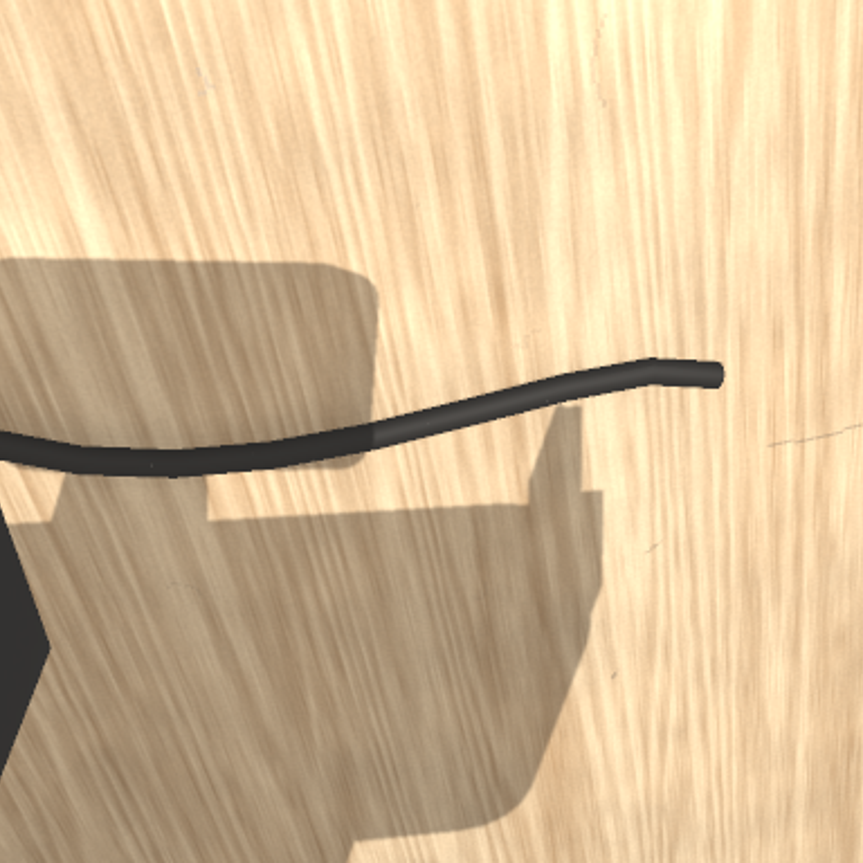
Along the direction of approach, how far does pixel (x=239, y=614) lie ahead of the tips (cm)? No need to be exact. Spell it out.
ten centimetres
How far must the jaws travel forward to reach the level of pixel (x=497, y=576) (cm)? No need to be exact. Spell it out.
eleven centimetres
how much further forward from the jaw tips to pixel (x=484, y=57)
Use cm. No need to be exact. Spell it out.
twelve centimetres
Is pixel (x=239, y=614) on the gripper's right or left side?
left
